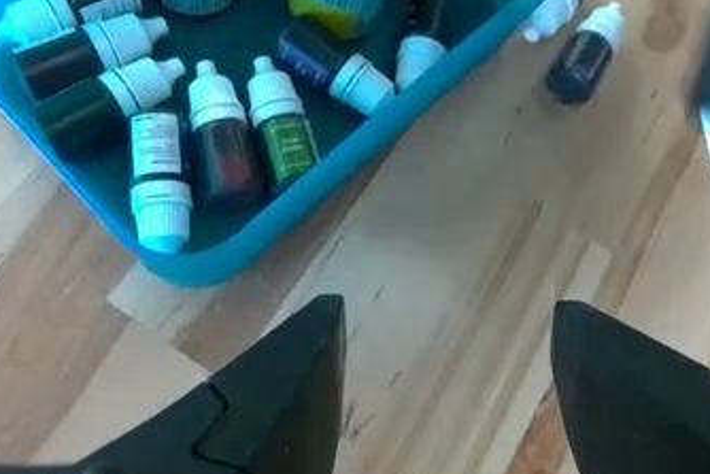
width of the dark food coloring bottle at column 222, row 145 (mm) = 18
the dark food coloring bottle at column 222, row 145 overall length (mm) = 44
